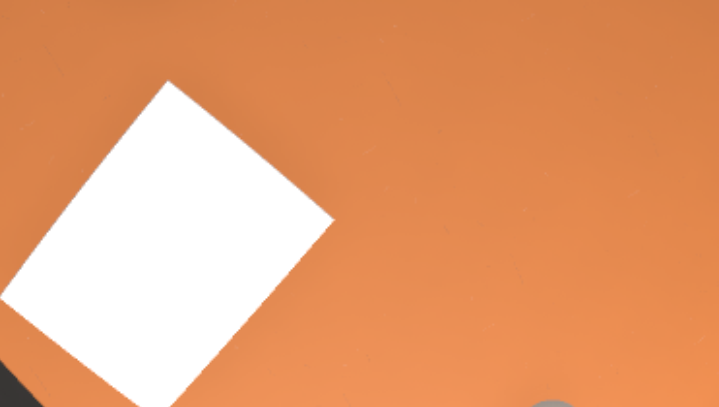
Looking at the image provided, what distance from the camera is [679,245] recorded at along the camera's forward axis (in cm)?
56.9

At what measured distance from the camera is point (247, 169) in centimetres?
42.3

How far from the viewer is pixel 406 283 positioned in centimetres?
50.5

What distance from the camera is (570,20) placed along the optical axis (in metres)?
0.518

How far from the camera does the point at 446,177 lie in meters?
0.503

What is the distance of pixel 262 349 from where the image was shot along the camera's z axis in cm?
48.3
